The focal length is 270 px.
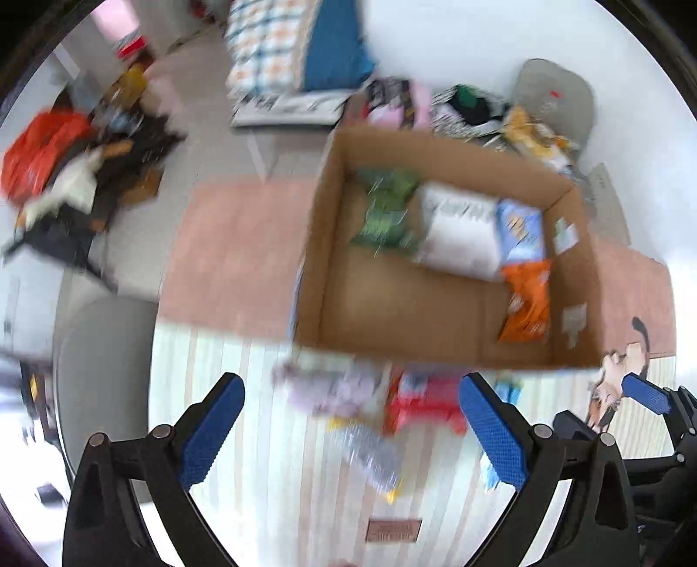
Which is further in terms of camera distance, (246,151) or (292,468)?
(246,151)

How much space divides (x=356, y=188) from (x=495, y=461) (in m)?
0.35

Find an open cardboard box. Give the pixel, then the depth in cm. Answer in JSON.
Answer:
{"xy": [392, 305], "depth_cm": 31.1}

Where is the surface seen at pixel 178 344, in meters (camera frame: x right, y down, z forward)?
(-0.233, 0.065, 0.304)

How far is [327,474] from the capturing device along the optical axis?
0.854 feet

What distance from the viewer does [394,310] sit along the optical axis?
1.015ft

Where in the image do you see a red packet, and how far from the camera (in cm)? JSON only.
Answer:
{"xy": [423, 401], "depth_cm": 28.0}

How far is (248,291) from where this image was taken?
0.32 meters

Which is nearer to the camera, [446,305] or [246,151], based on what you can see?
[446,305]

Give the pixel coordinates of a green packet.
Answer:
(381, 215)

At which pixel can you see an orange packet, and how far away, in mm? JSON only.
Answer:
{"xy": [527, 301], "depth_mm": 289}

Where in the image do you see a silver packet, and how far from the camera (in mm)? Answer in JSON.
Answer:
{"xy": [370, 449], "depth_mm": 265}

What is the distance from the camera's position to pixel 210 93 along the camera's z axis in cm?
155.6

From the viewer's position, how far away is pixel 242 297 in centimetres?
32.0

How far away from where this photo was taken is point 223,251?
339mm

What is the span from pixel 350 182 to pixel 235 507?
1.552 ft

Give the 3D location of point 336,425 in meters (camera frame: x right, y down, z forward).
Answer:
(-0.016, 0.144, 0.275)

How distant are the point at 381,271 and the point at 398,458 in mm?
225

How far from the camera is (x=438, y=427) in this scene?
0.27 m

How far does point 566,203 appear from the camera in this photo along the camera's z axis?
0.921 feet

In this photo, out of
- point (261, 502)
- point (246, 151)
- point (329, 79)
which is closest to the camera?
point (261, 502)

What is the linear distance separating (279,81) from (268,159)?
628mm

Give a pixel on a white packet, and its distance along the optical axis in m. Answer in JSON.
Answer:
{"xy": [462, 231], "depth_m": 0.293}
